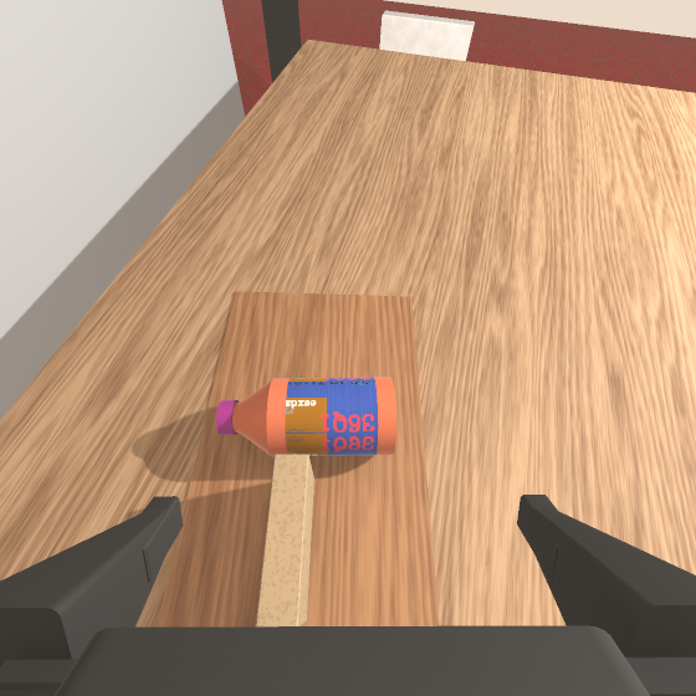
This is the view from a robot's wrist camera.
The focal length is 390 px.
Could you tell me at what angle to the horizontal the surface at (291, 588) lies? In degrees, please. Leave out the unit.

0

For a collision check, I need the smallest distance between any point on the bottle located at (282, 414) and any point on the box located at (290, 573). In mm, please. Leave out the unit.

11

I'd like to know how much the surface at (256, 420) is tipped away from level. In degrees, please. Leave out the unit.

44

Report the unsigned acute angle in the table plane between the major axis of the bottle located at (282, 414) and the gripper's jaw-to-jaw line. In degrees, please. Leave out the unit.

1

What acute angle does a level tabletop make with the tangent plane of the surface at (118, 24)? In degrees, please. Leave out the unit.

90

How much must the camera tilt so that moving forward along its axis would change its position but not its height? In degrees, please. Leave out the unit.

58

